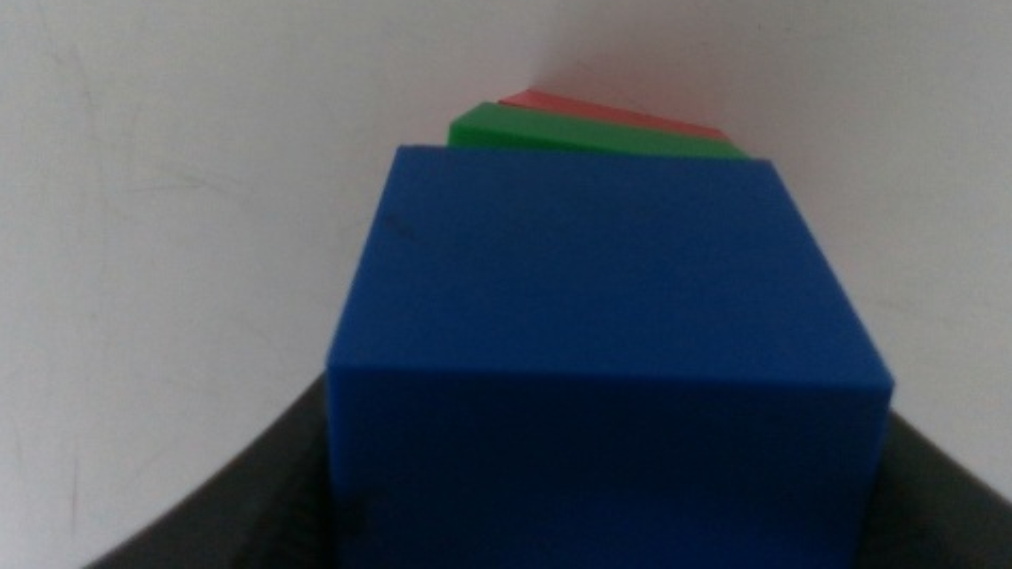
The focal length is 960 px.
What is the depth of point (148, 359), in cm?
26.2
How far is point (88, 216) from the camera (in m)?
0.254
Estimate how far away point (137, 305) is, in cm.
26.0
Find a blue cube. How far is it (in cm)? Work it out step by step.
Pixel: (606, 333)
Edge pixels: (329, 358), (878, 358)
Apparent span = 878 - 329 = 549 px
Real span ≈ 5.0 cm
Depth = focal length × real span / apparent span = 960 × 5.0 / 549 = 8.7 cm
